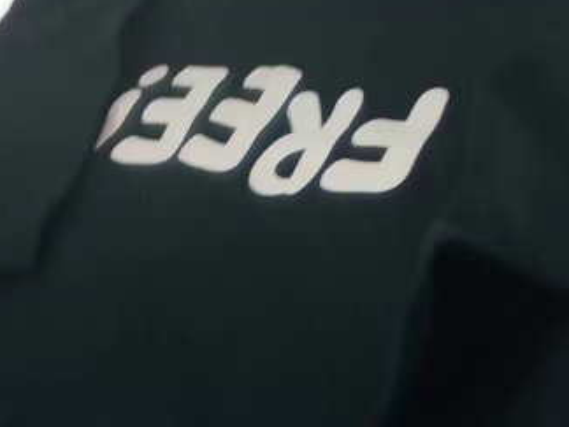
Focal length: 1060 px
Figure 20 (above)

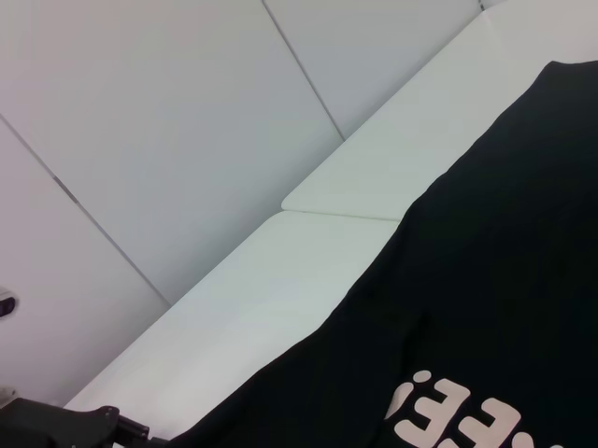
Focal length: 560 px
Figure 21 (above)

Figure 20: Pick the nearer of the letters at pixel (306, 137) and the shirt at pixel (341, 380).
It's the shirt.
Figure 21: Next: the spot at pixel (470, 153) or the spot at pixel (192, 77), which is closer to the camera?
The spot at pixel (470, 153) is nearer.
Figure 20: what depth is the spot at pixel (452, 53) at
It's 39.0 centimeters away.
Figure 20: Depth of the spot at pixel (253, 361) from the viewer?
Roughly 33.0 centimeters from the viewpoint.
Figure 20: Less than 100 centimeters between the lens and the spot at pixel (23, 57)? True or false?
True.
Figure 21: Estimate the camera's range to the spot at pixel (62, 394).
It's roughly 78.9 centimeters from the lens.
